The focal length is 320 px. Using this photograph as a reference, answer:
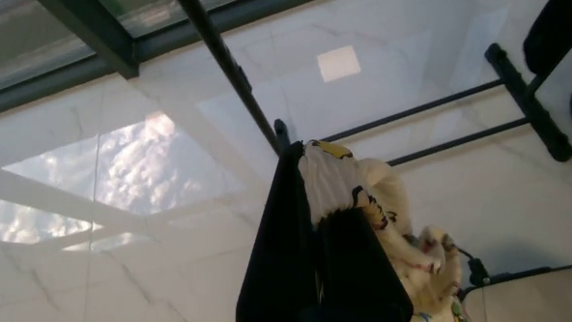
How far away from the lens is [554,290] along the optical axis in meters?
0.553

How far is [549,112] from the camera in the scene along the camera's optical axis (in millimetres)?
920

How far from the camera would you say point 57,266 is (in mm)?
1055

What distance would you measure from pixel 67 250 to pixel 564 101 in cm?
164.0

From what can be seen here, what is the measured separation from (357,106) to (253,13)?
58.1 centimetres

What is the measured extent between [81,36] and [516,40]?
1.467 m

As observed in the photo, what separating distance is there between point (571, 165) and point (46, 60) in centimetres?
189.1

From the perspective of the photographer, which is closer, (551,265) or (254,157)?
(551,265)

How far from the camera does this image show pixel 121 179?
113.5 cm

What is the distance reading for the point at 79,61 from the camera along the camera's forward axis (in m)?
1.331

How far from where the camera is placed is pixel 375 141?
0.980m

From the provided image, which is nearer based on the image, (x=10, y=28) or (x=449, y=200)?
(x=449, y=200)

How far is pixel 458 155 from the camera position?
2.994ft

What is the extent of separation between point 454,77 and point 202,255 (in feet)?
3.170

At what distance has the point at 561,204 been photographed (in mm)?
821

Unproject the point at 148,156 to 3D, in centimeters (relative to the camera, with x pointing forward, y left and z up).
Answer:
(114.7, 50.8, 1.8)

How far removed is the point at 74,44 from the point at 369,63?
3.888ft

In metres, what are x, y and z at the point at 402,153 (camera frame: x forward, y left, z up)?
(0.948, -0.346, 0.023)

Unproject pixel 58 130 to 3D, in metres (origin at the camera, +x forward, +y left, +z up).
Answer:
(1.296, 0.961, 0.131)

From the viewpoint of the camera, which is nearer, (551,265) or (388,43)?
(551,265)

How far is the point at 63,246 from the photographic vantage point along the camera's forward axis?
1080 millimetres
